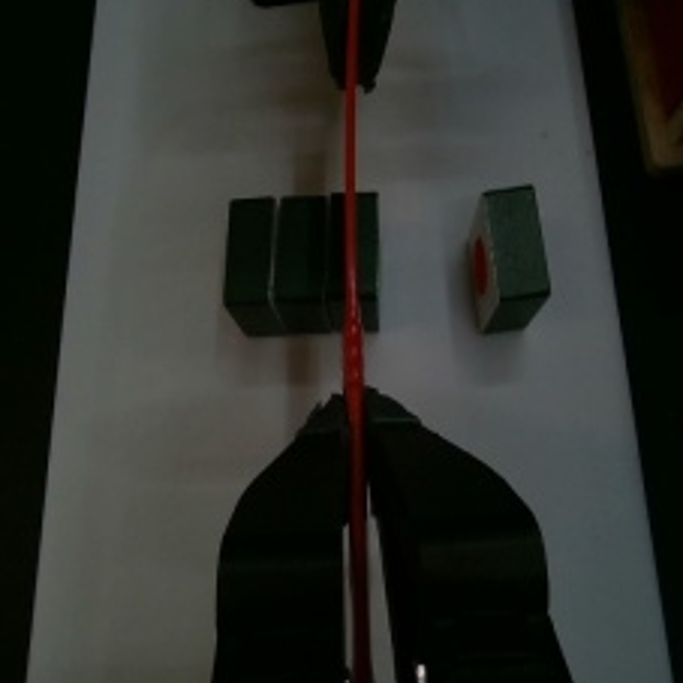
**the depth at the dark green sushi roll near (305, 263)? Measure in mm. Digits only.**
183

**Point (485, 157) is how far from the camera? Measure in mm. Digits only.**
222

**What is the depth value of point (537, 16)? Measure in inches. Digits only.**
9.3

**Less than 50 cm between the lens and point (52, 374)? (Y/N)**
Y

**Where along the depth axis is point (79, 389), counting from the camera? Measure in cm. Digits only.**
21.4

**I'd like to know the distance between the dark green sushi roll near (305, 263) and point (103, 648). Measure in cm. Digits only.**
14.4

